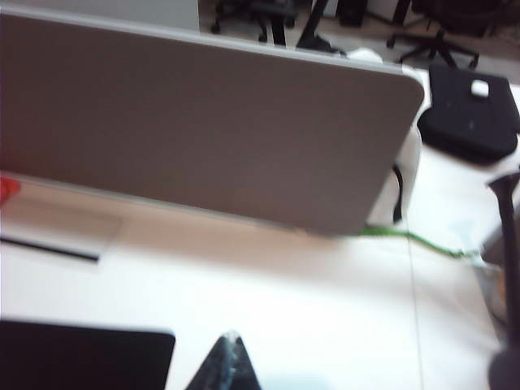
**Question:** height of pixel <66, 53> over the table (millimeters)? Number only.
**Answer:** 298

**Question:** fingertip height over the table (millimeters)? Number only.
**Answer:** 448

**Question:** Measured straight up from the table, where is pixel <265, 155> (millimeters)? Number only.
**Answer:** 184

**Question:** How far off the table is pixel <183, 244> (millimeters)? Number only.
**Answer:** 0

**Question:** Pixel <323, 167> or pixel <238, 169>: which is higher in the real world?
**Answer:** pixel <323, 167>

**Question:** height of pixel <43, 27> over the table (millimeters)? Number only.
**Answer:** 329

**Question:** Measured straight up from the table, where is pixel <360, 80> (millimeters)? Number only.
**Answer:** 326

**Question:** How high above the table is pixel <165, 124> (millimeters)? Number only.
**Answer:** 209

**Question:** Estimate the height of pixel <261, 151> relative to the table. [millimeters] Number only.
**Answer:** 191

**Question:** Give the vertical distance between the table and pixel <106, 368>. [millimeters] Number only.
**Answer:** 0

